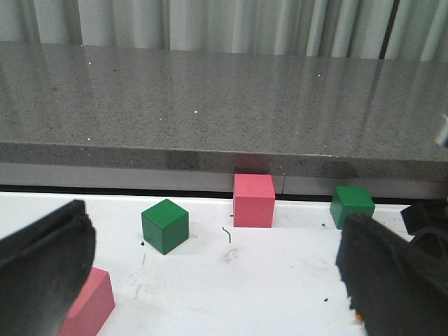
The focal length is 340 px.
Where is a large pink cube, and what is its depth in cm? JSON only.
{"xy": [254, 192], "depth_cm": 51.3}
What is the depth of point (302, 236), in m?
0.521
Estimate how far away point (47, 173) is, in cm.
58.0
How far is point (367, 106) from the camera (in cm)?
74.2
